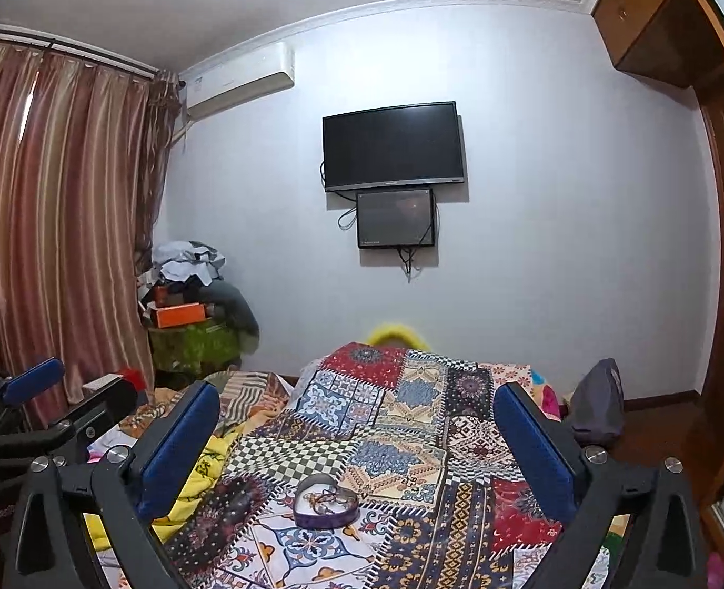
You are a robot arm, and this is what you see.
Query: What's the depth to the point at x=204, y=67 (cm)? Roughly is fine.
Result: 176 centimetres, roughly.
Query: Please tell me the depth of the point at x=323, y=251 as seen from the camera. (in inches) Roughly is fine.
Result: 69 inches, roughly.
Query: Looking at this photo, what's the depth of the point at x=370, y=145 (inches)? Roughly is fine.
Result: Looks like 60 inches.
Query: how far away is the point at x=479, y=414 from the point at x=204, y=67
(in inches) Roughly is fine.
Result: Best guess: 105 inches.
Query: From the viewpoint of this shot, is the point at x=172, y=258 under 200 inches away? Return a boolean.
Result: true
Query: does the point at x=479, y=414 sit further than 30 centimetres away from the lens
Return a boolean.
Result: true
